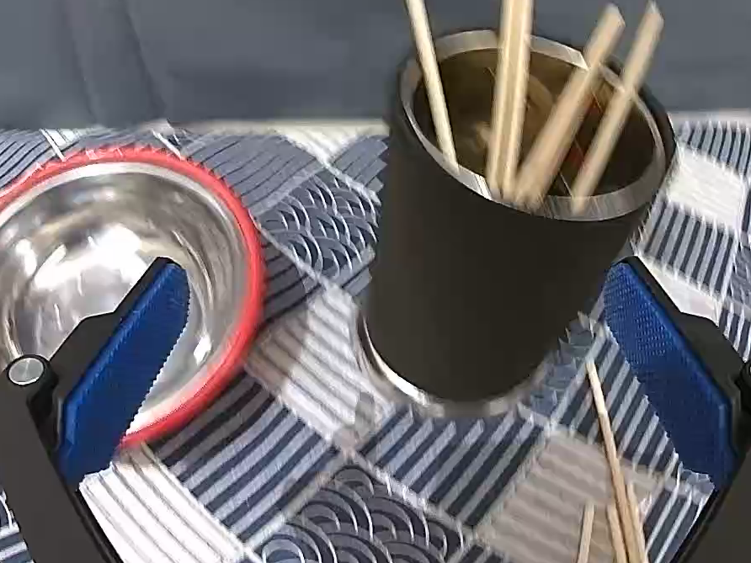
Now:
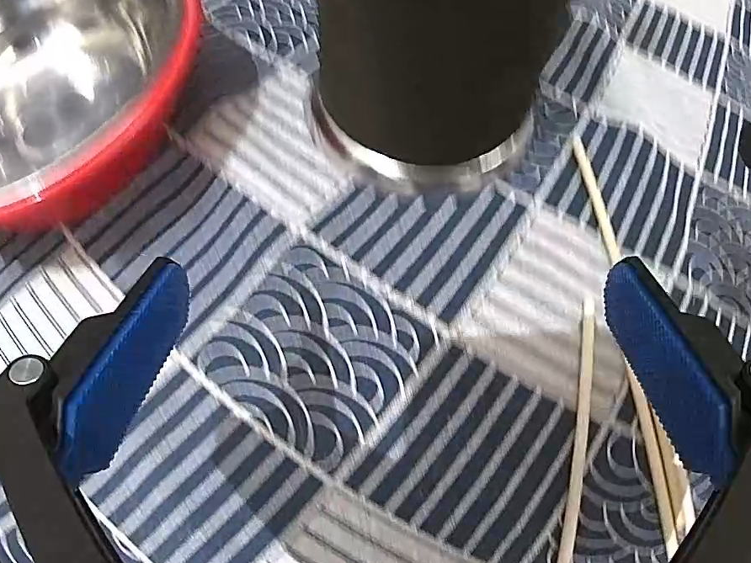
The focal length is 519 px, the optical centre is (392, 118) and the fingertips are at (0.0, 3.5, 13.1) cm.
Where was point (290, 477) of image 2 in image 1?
out of view
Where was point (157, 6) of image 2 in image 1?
[213, 229]
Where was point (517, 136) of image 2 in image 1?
[539, 368]
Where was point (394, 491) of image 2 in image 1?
out of view
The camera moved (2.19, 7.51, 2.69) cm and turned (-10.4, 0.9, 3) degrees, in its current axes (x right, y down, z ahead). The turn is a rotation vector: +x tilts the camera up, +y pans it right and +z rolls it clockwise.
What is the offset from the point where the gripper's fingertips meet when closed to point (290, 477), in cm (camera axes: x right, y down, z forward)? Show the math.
In image 1: out of view, so can't triangulate
Depth by eye ~ 15.1 cm
Right of the camera ~ -3.7 cm
Down from the camera ~ 12.9 cm
From the fingertips = (right, down, depth) - fingertips = (-3.7, 12.9, 15.1) - (0.0, 3.5, 13.1) = (-3.7, 9.4, 2.0) cm
Between the fingers? no
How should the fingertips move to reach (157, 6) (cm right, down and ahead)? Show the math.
In image 1: (213, 229)
Lens distortion: too large to triangulate
Depth by eye ~ 22.8 cm
Right of the camera ~ -11.3 cm
Down from the camera ~ -5.4 cm
From the fingertips = (right, down, depth) - fingertips = (-11.3, -5.4, 22.8) - (0.0, 3.5, 13.1) = (-11.3, -8.9, 9.7) cm
Between the fingers? no
